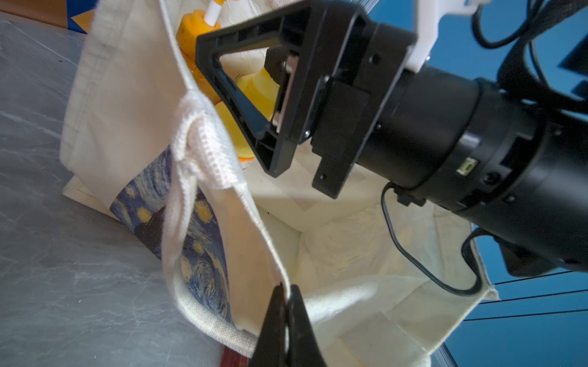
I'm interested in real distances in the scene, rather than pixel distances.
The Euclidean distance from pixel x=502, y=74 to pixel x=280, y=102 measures 10.0 cm.
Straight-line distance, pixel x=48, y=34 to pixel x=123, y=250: 33.8 cm.
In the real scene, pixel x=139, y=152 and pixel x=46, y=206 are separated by 18.2 cm, point to point.
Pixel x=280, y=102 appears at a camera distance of 10.6 cm.
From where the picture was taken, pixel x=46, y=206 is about 22.4 cm away.
